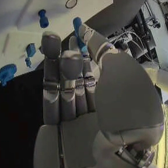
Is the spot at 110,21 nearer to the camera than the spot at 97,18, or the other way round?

The spot at 97,18.

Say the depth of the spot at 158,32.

Roughly 58.3 inches.

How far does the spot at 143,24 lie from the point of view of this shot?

Roughly 15.9 inches.

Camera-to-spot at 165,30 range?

Roughly 52.0 inches.

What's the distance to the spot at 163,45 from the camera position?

Roughly 60.7 inches.

